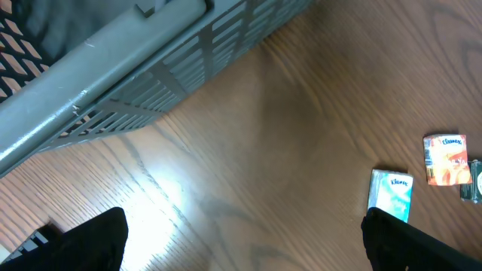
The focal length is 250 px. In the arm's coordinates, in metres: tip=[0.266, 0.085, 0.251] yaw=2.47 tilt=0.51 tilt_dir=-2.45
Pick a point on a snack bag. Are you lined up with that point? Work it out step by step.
Snack bag: pixel (446, 146)
Where the gripper would land: (221, 167)
Error right in the picture ≈ 0.326 m
Error up in the picture ≈ 0.032 m
Picture right, in the arm's axes = (cos(yaw), sin(yaw)) = (cos(2.47), sin(2.47)) = (-0.783, 0.622)
Picture up, in the arm's axes = (-sin(yaw), cos(yaw)) = (-0.622, -0.783)
Move = error right × picture right + error up × picture up = 0.326 × (-0.783, 0.622) + 0.032 × (-0.622, -0.783) = (-0.275, 0.178) m
Target = tip + move = (0.266, 0.085) + (-0.275, 0.178) = (-0.009, 0.263) m
Length of the move = √((-0.275)² + 0.178²) = 0.328 m
Lined up (within 0.02 m)? 0.328 ≥ 0.02, so no
